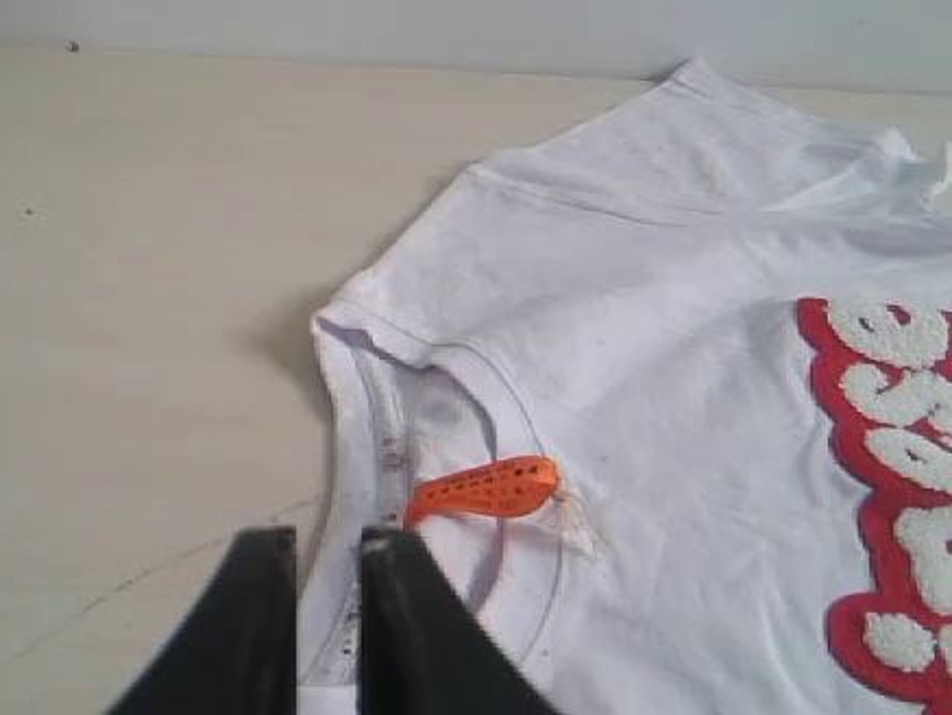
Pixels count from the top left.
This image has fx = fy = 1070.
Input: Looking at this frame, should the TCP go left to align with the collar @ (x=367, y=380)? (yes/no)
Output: No
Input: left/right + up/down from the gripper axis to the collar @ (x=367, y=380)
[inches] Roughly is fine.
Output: right: 1; down: 4
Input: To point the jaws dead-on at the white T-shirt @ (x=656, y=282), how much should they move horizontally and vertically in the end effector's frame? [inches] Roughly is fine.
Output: right: 6; down: 3
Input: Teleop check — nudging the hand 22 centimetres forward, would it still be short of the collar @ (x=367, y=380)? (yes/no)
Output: Yes
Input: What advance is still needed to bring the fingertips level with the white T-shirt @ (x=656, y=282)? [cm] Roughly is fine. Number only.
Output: 35
